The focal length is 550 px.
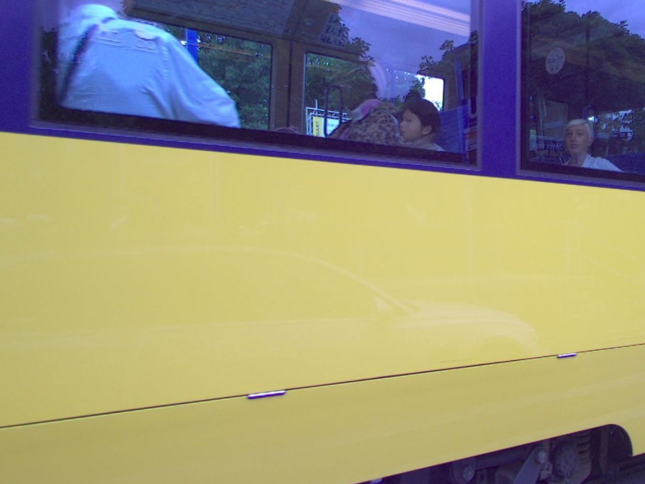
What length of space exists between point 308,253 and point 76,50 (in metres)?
0.82

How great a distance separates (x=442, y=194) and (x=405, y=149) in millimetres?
260

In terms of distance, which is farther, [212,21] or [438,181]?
[438,181]

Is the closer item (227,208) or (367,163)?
(227,208)

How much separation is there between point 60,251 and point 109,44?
0.55 meters

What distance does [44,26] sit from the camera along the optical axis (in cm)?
155

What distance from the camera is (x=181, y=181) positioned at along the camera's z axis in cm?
155

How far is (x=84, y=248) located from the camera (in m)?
1.42

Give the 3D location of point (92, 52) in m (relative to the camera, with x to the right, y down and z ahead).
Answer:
(-0.60, -0.48, 1.50)

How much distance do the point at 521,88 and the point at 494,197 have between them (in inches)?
16.9

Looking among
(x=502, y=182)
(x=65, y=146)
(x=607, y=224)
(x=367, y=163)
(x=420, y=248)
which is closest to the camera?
(x=65, y=146)

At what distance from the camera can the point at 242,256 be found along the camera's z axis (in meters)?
1.62

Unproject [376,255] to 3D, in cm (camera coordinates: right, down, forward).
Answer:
(19, 4, 190)

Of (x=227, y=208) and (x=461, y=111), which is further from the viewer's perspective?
(x=461, y=111)

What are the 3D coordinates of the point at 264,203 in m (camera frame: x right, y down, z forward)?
(-0.18, -0.12, 1.77)

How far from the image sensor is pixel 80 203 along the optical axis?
1406 mm

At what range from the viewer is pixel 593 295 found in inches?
93.3

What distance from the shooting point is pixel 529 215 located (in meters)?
2.22

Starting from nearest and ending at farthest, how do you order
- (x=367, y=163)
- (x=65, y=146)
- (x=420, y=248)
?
(x=65, y=146) → (x=367, y=163) → (x=420, y=248)

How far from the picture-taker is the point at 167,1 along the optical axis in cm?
161

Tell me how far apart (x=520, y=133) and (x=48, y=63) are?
1562 mm

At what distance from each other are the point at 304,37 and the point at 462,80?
25.2 inches

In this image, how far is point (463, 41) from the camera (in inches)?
80.5
